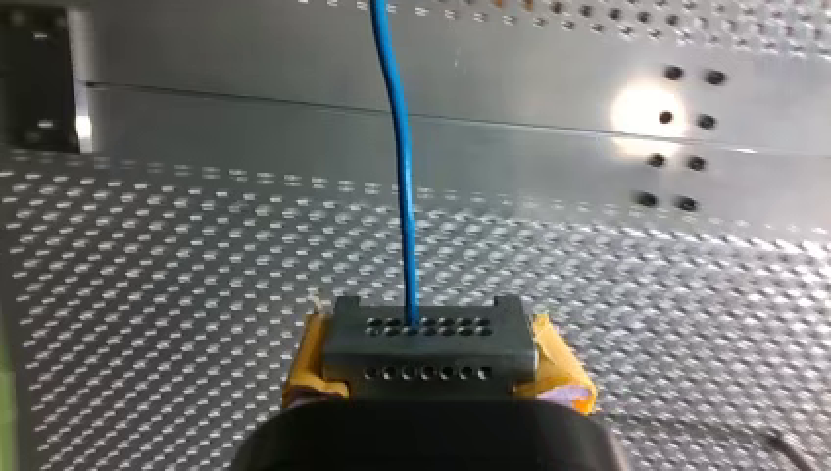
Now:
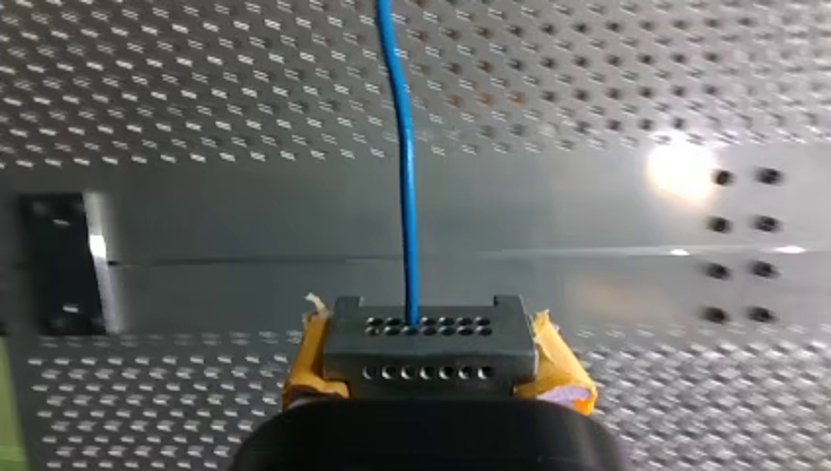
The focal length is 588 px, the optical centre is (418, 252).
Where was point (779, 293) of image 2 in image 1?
[705, 186]
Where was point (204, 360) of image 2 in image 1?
[175, 189]
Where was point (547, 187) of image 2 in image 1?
[518, 61]
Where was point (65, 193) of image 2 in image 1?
[47, 6]
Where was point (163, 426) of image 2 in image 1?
[130, 248]
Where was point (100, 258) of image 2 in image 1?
[79, 77]
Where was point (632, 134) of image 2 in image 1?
[601, 21]
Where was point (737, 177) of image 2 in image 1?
[688, 75]
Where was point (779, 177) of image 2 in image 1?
[724, 80]
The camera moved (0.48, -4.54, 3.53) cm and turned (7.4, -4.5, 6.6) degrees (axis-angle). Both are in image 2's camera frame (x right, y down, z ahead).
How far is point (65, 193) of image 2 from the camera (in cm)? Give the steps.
Same point in image 1: (47, 6)
Lens distortion: small
Corrected for the turn = (47, 6) rotated by (-7.4, 4.5, -6.6) degrees = (102, 137)
Shift in y = 137 − 193 = -56 px
Pixels from centre = 137 − 252 = -115 px
Depth = (focal length × move down − pixels from centre × move ahead) / shift = (588 × (-4.54) − (-115) × 3.53) / (-56) = (-2669.52 − (-405.95)) / (-56) = -2263.57 / (-56) = 40.4 cm
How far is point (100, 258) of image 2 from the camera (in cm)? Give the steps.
Same point in image 1: (79, 77)
Lens distortion: small
Corrected for the turn = (79, 77) rotated by (-7.4, 4.5, -6.6) degrees = (133, 197)
Shift in y = 197 − 258 = -61 px
Pixels from centre = 197 − 252 = -55 px
Depth = (focal length × move down − pixels from centre × move ahead) / shift = (588 × (-4.54) − (-55) × 3.53) / (-61) = (-2669.52 − (-194.15)) / (-61) = -2475.37 / (-61) = 40.6 cm
